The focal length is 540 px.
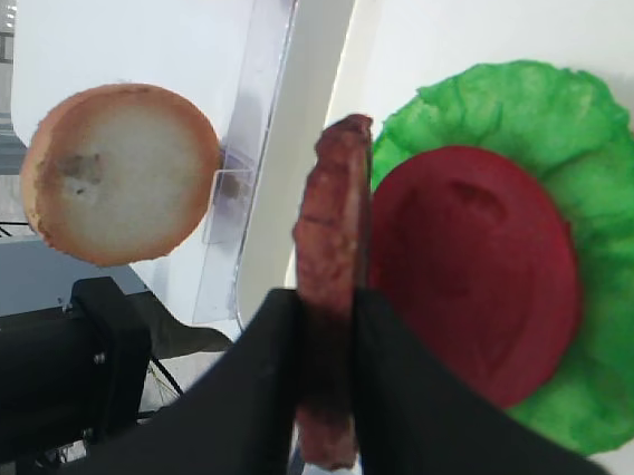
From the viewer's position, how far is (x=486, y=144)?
165 mm

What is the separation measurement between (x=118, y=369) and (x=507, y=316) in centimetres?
35.2

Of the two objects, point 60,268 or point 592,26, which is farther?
point 60,268

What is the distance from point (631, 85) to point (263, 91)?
175 millimetres

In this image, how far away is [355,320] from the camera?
0.108 m

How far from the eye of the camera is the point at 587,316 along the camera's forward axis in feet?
0.474

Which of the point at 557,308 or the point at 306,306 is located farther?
the point at 557,308

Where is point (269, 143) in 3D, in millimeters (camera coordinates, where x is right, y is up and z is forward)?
(-21, 43, 244)

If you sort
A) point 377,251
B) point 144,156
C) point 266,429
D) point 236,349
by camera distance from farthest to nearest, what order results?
point 144,156 > point 377,251 > point 236,349 > point 266,429

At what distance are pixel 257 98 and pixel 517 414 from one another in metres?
0.197

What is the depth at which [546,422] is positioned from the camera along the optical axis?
0.508ft

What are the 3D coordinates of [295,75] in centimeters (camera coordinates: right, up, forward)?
(-0.9, 7.0, 23.4)

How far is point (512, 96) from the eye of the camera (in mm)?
157

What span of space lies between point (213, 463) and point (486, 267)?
116 mm

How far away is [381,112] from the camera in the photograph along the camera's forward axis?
22.5cm

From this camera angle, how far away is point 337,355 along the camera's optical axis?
4.45 inches

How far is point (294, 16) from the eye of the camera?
0.222m

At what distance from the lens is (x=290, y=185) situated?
26.0 centimetres

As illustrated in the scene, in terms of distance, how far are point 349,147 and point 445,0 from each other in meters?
0.117

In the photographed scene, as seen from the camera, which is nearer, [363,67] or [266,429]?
[266,429]

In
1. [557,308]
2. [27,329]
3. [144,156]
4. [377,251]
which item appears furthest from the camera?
[27,329]

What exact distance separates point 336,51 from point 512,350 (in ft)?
0.485

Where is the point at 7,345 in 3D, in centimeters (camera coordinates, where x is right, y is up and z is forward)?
(-22.3, -7.7, 40.3)
